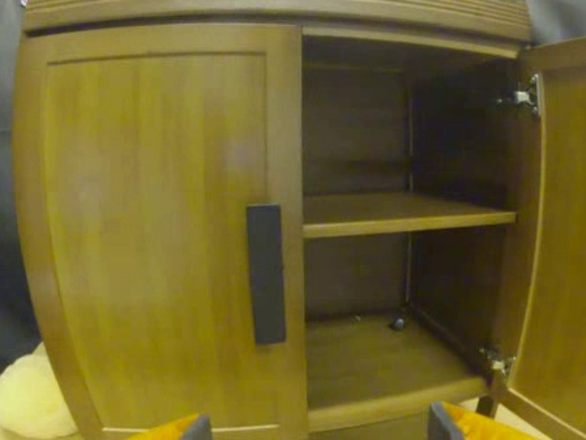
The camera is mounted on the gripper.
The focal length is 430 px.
Operator: How far is point [500, 396] from point [219, 203] (millimetres)? A rough figure will do.
Robot: 491 mm
Operator: How far does point [500, 396] lie from the point of view of this shot (millimetres)? A rough figure will do.
Robot: 500 mm
Operator: For this image, determine the depth of point [219, 203]. I need it in millimetres. A rough figure will do.
Robot: 391 mm
